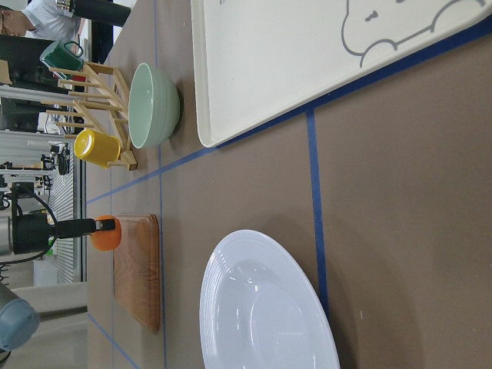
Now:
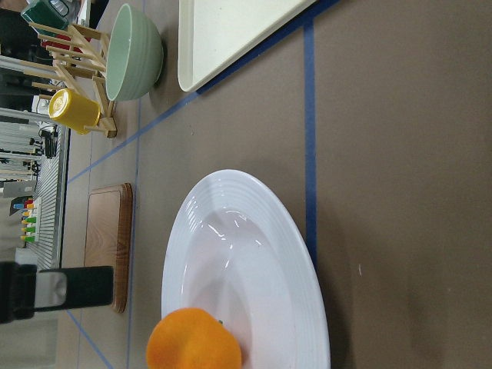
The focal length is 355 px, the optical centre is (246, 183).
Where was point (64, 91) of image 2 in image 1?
[88, 133]
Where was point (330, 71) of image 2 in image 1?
[330, 154]
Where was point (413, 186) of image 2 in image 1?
[397, 257]
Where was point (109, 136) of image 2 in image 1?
[131, 169]
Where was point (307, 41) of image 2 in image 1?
[309, 126]
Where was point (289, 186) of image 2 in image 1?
[302, 241]
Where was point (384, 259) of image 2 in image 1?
[379, 309]
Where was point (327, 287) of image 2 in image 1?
[337, 326]
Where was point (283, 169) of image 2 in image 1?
[296, 227]
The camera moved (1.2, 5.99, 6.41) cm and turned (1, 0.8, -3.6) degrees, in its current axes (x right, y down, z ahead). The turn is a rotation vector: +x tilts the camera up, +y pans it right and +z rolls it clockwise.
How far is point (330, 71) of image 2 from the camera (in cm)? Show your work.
In image 1: (330, 154)
Lens distortion: small
With the camera's turn undone = (330, 154) rotated by (-1, -0.8, 3.6) degrees = (326, 165)
Shift in y = 165 − 71 = 94 px
Pixels from centre = 165 − 183 = -18 px
Depth = (focal length × move down − pixels from centre × move ahead) ÷ shift = (355 × 5.99 − (-18) × 6.41) ÷ 94 = (2126.45 − (-115.38)) ÷ 94 = 2241.83 ÷ 94 = 23.8 cm
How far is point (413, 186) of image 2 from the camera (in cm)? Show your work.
In image 1: (397, 257)
Lens distortion: small
With the camera's turn undone = (397, 257) rotated by (-1, -0.8, 3.6) degrees = (387, 272)
Shift in y = 272 − 186 = 86 px
Pixels from centre = 272 − 183 = 89 px
Depth = (focal length × move down − pixels from centre × move ahead) ÷ shift = (355 × 5.99 − 89 × 6.41) ÷ 86 = (2126.45 − 570.49) ÷ 86 = 1555.96 ÷ 86 = 18.1 cm
